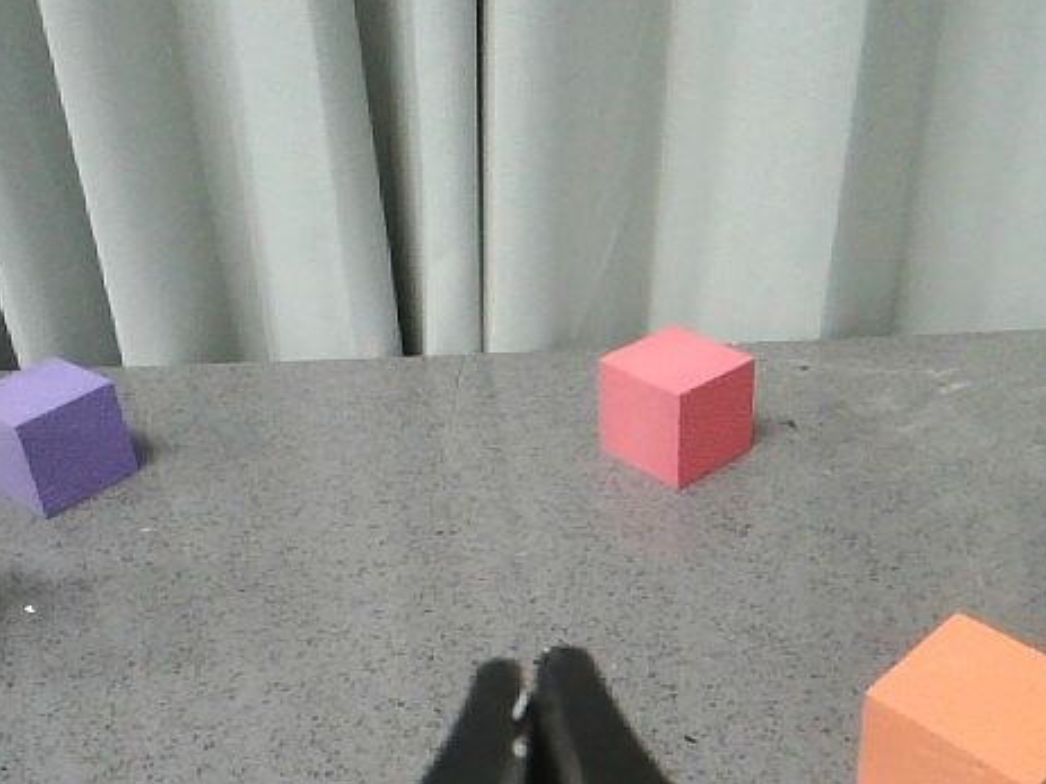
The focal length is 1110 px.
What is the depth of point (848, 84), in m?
0.675
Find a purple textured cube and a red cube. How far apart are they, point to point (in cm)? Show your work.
Purple textured cube: pixel (53, 439), depth ≈ 60.7 cm
Red cube: pixel (676, 392), depth ≈ 57.9 cm
Gap across the image ≈ 33.6 cm
Depth gap = 60.7 - 57.9 = 2.8 cm
Distance = sqrt(gap across the image^2 + depth gap^2) = sqrt(33.6^2 + 2.8^2) = 33.7 cm
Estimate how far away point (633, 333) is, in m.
0.809
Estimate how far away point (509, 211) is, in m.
0.717
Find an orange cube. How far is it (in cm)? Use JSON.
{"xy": [981, 744], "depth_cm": 35.9}
